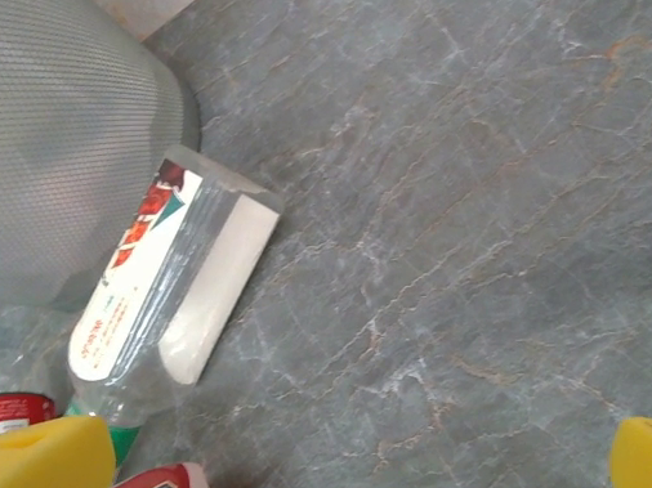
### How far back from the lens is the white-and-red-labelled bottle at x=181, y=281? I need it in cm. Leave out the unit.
26.1

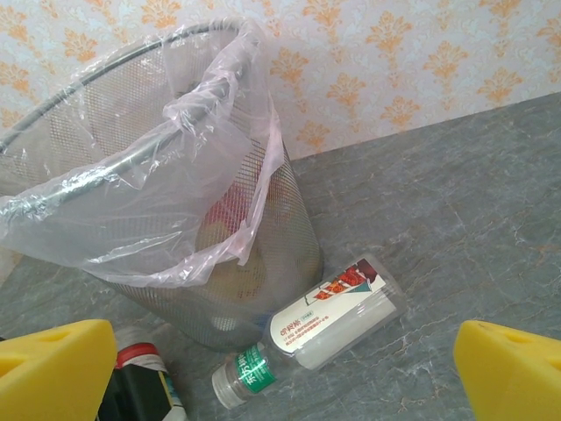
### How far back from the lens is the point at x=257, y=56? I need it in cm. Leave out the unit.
23.5

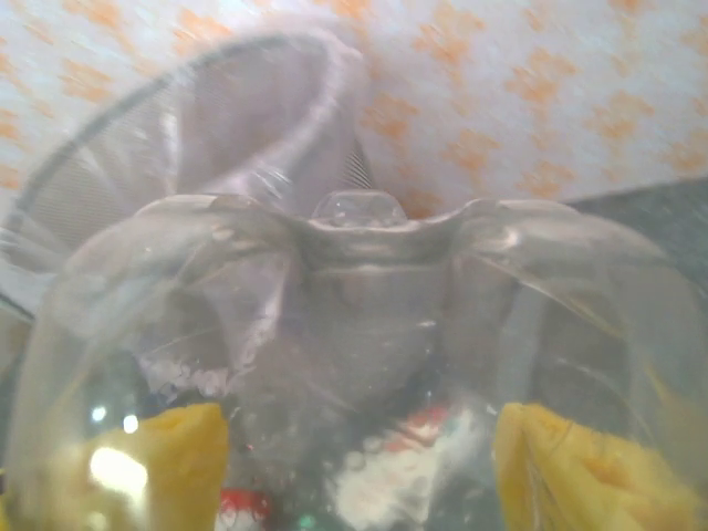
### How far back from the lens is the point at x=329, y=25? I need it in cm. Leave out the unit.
37.5

